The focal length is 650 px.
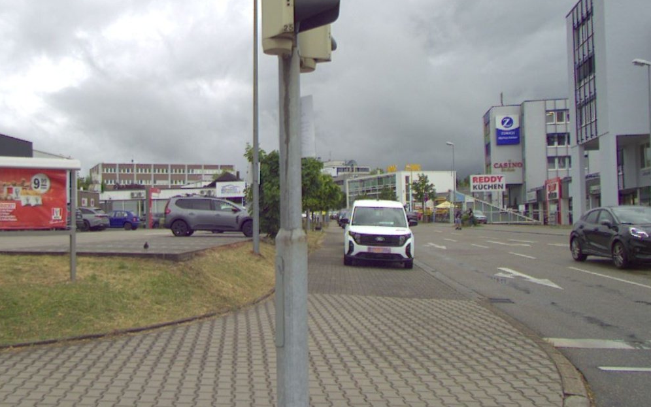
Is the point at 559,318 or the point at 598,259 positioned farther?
the point at 598,259

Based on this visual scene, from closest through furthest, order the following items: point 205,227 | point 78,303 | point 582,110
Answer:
point 78,303, point 205,227, point 582,110

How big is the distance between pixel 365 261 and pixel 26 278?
37.7 feet

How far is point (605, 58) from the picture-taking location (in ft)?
161

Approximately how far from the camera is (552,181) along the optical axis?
82.4 m

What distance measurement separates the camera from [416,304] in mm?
9951

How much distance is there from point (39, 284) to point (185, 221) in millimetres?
17996

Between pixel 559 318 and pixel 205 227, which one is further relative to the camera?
pixel 205 227

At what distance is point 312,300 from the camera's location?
9927mm

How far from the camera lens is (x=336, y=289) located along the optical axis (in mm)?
11645

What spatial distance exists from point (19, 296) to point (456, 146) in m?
70.4

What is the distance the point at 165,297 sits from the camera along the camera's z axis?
28.2ft

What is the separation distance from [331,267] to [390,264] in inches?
90.2

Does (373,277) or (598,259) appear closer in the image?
(373,277)

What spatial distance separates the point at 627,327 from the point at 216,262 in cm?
601

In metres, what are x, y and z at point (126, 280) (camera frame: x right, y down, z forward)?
(-2.85, 1.08, 9.01)

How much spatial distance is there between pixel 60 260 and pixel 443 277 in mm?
8215

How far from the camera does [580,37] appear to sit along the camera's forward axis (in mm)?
55325

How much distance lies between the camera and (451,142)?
75.4 meters

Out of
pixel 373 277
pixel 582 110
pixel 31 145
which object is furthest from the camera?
pixel 582 110

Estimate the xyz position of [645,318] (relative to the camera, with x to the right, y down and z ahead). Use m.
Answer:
(4.07, 1.45, 9.49)

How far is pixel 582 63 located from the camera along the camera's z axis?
55373 mm

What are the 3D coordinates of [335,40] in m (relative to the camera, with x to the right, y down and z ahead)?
(0.05, -0.88, 3.70)
